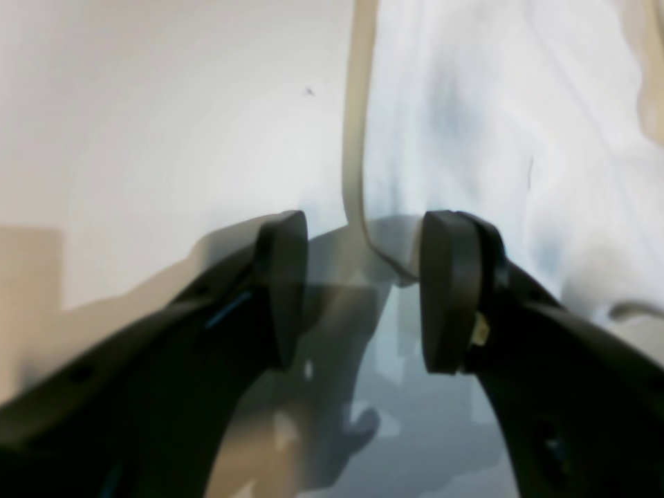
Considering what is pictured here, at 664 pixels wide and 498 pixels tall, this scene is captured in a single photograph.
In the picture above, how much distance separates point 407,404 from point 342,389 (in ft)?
0.099

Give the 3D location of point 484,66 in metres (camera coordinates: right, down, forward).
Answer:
(0.059, -0.070, 0.139)

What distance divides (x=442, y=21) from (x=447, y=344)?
118 mm

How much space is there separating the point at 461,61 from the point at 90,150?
123 mm

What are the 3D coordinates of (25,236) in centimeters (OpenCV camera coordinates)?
(-7.3, -0.3, 9.9)

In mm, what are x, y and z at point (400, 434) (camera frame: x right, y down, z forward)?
(27, 73, 145)

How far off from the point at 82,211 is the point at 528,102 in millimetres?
155

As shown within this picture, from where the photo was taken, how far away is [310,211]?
0.124 m

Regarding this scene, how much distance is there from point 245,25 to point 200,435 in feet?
0.349

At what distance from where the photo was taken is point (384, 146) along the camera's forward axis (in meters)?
0.129

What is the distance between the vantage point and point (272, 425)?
12.6 cm

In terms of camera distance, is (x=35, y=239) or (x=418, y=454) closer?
(x=35, y=239)

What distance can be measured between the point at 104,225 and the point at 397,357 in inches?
4.05

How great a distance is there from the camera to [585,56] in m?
0.157

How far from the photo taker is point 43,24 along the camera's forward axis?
97mm

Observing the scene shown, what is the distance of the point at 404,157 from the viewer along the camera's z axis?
0.133m

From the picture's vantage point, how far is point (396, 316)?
14.0 centimetres

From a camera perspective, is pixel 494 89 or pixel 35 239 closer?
pixel 35 239

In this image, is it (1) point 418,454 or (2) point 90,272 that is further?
(1) point 418,454

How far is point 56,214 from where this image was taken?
10.1cm

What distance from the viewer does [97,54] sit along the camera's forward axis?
0.331 feet
